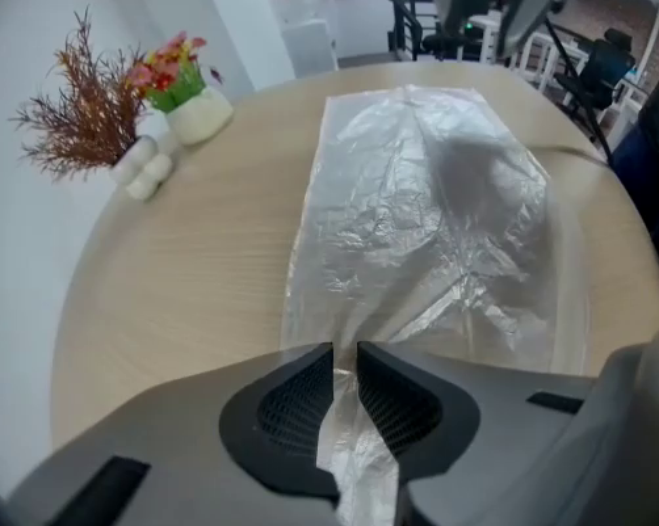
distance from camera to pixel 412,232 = 0.127 m
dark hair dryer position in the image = No dark hair dryer in view
